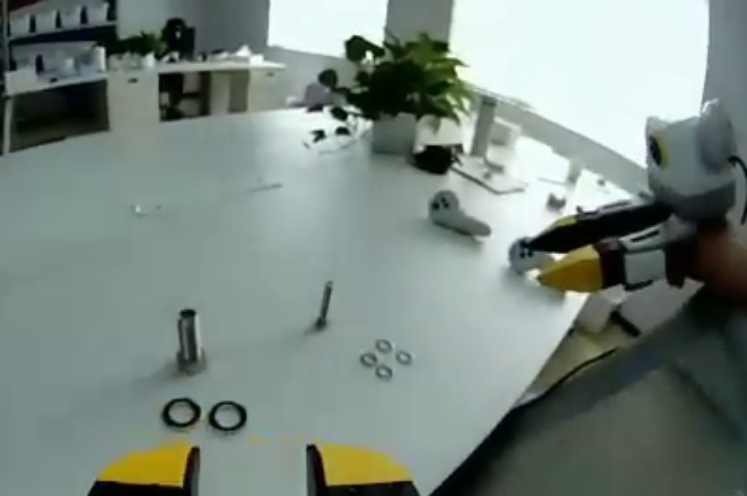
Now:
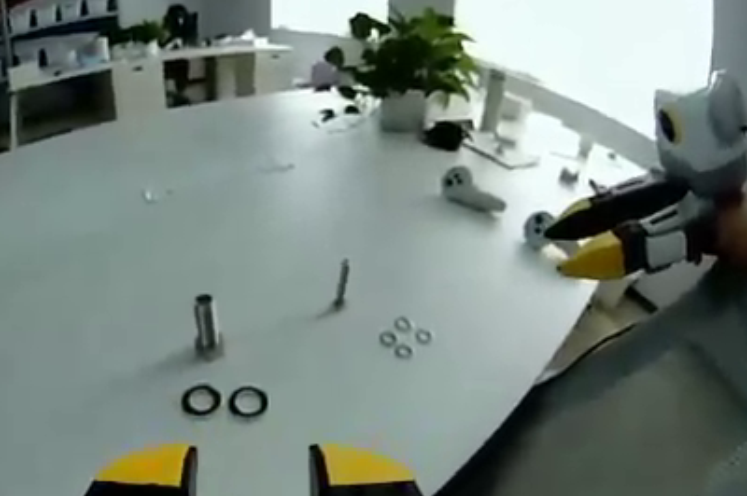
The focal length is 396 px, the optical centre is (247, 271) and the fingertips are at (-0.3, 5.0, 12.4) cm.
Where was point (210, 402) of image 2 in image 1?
[190, 415]
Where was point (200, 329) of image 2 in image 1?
[183, 343]
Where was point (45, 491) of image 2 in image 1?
out of view
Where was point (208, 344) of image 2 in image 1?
[190, 358]
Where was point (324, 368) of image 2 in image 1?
[304, 385]
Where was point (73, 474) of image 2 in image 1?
[53, 481]
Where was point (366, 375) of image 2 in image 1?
[347, 394]
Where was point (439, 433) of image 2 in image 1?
[421, 449]
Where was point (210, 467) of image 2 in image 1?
[207, 471]
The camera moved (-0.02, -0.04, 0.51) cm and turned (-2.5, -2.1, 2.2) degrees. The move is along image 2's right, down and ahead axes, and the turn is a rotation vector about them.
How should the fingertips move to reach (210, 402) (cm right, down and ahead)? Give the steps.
Same point in image 1: (190, 415)
Lens distortion: small
With the camera's turn undone = (190, 415) rotated by (2.5, 2.1, -2.2) degrees = (211, 397)
Parallax in y = 397 − 402 = -5 px, too small to triangulate
Estimated depth ≈ 32.4 cm
Right of the camera ≈ -3.1 cm
Down from the camera ≈ 11.2 cm
From the fingertips = (right, down, depth) − fingertips = (-3.1, 11.2, 32.4) − (-0.3, 5.0, 12.4) = (-2.8, 6.2, 20.0) cm
Is that point where the fingertips would close? no
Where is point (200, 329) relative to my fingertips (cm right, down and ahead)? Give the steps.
Same point in image 1: (183, 343)
Lens distortion: small
With the camera's turn undone = (183, 343) rotated by (2.5, 2.1, -2.2) degrees = (201, 327)
Parallax in y = 327 − 329 = -2 px, too small to triangulate
Estimated depth ≈ 34.5 cm
Right of the camera = (x − centre x) × depth ÷ focal length = (200 − 247) × 34.5 ÷ 396 = -4.1 cm
Down from the camera = (y − centre y) × depth ÷ focal length = (329 − 271) × 34.5 ÷ 396 = 5.1 cm
From the fingertips = (right, down, depth) − fingertips = (-4.1, 5.1, 34.5) − (-0.3, 5.0, 12.4) = (-3.8, 0.1, 22.1) cm
Is that point where the fingertips would close? no
